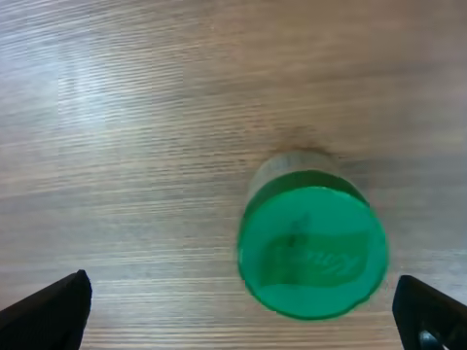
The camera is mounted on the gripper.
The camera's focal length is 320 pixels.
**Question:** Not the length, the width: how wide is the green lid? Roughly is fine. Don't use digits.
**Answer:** Seven centimetres

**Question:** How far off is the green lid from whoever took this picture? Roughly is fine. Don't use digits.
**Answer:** Fourteen centimetres

